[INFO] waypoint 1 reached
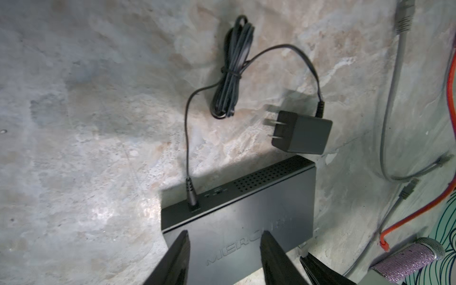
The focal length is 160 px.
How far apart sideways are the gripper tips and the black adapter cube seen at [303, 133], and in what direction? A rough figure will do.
Right by 8 centimeters

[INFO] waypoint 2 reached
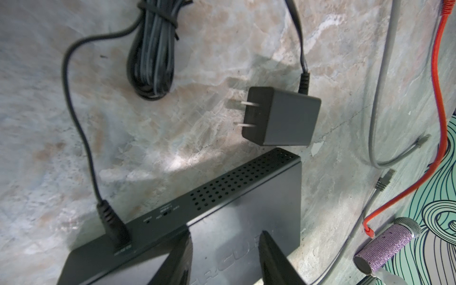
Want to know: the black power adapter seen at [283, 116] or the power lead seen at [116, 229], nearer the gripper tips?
The power lead

